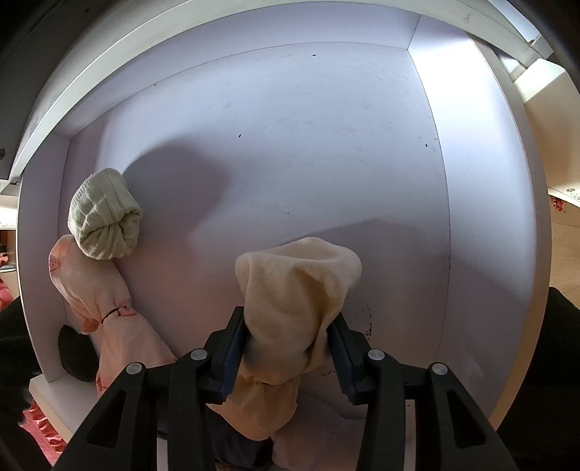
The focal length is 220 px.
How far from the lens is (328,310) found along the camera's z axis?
10.5 cm

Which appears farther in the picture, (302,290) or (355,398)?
(302,290)

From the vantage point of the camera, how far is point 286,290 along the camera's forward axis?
0.102m

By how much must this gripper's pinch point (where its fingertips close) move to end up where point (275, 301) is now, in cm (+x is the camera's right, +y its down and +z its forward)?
(-0.5, -1.4, -2.6)

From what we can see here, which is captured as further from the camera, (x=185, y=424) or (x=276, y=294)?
(x=276, y=294)

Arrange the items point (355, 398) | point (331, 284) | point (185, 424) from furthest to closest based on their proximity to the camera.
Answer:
1. point (331, 284)
2. point (355, 398)
3. point (185, 424)

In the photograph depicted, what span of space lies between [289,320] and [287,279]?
2.0 centimetres

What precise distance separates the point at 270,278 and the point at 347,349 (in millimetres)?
47

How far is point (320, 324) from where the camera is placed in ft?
0.356

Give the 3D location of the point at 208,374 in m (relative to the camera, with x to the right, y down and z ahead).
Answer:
(-0.030, 0.048, 0.075)

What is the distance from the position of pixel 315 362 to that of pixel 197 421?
0.078 m

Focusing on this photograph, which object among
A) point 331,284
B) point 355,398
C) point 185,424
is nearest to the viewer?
point 185,424

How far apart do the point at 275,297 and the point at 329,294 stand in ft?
0.083

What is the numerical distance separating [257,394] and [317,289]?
0.247 ft

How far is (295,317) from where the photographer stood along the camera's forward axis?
0.105 m

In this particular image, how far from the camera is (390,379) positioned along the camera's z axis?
66mm

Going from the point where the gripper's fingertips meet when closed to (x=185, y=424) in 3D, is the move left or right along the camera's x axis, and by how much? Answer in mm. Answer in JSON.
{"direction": "left", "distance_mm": 30}

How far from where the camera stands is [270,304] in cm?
10.3

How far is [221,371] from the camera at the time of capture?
0.075 m

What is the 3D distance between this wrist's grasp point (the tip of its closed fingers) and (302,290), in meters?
0.033

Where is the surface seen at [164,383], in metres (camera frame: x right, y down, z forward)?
(-0.046, 0.051, 0.067)

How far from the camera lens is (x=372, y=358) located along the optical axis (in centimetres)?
7.7

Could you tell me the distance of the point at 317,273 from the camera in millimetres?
102

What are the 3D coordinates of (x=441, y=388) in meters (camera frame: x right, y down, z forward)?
(0.059, 0.051, 0.057)

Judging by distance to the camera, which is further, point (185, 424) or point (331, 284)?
point (331, 284)
